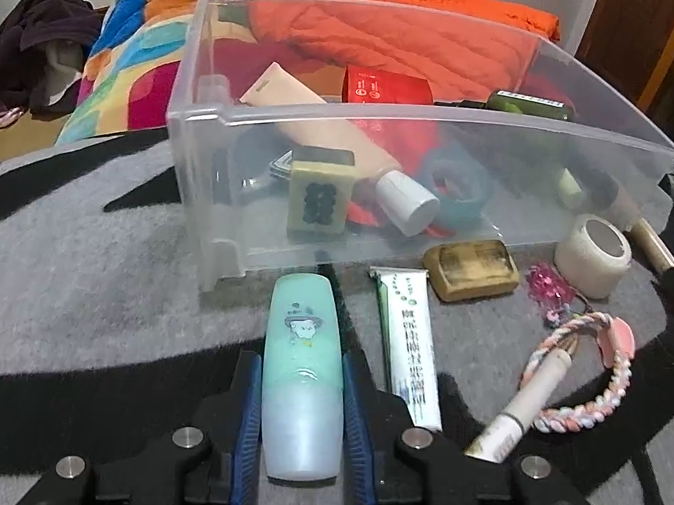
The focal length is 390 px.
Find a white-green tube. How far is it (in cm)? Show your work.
Position in the image: (410, 344)
Opposite edges: (383, 351), (433, 346)
Apparent size = √((433 − 383)² + (351 − 346)²) = 50 px
Real size ≈ 1.7 cm
Depth = focal length × real size ÷ apparent size = 390 × 1.7 ÷ 50 = 13.3 cm
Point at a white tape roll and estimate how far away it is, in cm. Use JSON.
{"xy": [594, 255], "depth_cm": 14.5}
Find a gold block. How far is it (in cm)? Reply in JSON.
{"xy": [474, 271], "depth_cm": 15.2}
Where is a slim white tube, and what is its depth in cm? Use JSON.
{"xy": [522, 408], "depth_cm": 11.0}
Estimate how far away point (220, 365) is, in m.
0.130
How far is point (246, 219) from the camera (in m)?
0.131
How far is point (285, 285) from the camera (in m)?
0.140
